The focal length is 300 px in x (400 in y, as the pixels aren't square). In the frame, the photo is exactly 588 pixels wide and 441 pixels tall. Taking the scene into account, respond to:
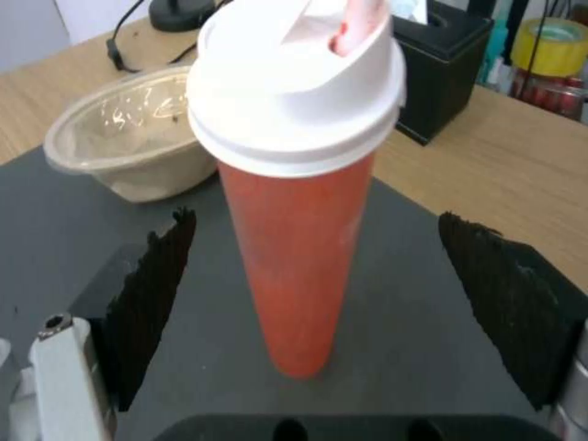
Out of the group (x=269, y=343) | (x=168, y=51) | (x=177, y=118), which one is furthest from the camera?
(x=168, y=51)

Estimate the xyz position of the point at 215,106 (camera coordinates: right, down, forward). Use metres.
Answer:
(-0.028, -0.030, 0.106)

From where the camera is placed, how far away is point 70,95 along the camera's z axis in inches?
19.84

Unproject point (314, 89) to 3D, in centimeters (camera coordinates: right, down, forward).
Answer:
(0.6, -3.1, 9.4)

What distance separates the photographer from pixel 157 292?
9.3cm

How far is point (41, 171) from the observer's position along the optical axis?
0.389m

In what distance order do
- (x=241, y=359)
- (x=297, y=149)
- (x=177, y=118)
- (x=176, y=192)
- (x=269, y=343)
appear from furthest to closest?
(x=177, y=118) > (x=176, y=192) > (x=241, y=359) > (x=269, y=343) > (x=297, y=149)

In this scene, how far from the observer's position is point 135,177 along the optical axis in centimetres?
29.7

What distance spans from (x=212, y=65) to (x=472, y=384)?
247 millimetres

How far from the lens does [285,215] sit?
12.1 cm

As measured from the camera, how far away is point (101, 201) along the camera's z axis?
1.170 ft

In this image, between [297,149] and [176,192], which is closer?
[297,149]

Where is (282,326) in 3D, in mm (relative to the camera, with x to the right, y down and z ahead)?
(-7, 49, 182)

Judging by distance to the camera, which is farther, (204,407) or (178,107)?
(178,107)

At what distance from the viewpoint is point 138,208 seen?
34.8 centimetres

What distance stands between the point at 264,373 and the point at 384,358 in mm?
97

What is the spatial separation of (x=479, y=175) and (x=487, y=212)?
0.051 metres

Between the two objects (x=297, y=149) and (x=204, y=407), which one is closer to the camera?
(x=297, y=149)

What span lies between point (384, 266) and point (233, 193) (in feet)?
0.667

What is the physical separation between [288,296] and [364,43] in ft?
0.329

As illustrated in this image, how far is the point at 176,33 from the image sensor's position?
63.5 centimetres

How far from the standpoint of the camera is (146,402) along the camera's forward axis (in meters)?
0.230

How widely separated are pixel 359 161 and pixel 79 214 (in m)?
0.362
